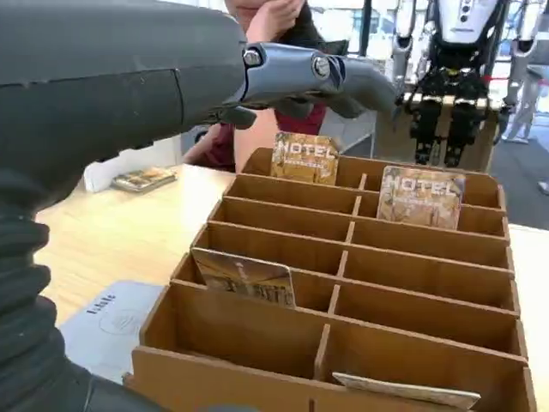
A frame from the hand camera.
point 516,384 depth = 0.17 m.
closest between point 201,378 and point 70,332 = Point 201,378.
measured depth of point 255,195 = 0.30 m.
point 400,209 camera range = 0.26 m.
point 327,209 depth value = 0.28 m.
point 377,190 distance from viewpoint = 0.29 m.
